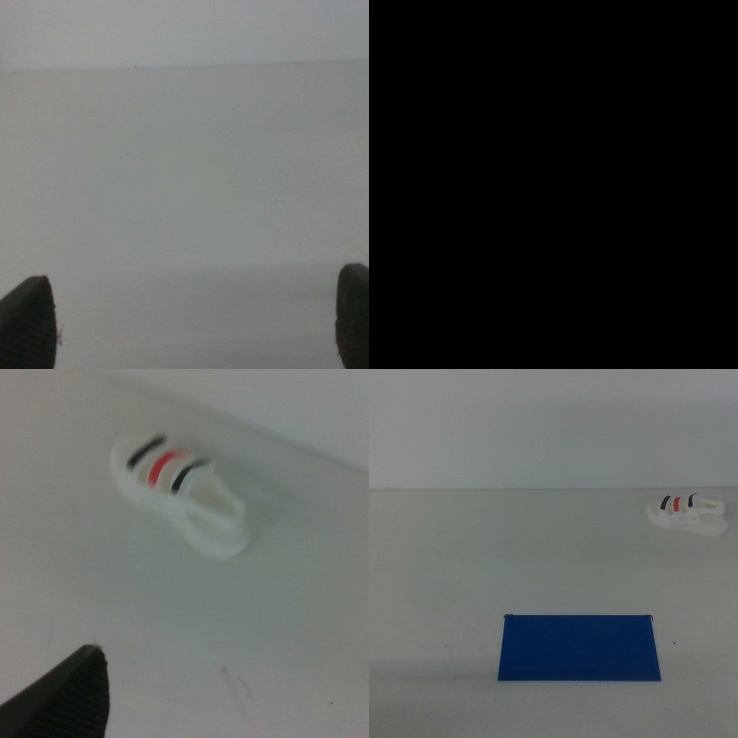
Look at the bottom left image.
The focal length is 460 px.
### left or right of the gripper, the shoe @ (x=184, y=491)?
left

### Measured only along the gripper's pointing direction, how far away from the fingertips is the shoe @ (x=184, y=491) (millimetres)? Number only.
229

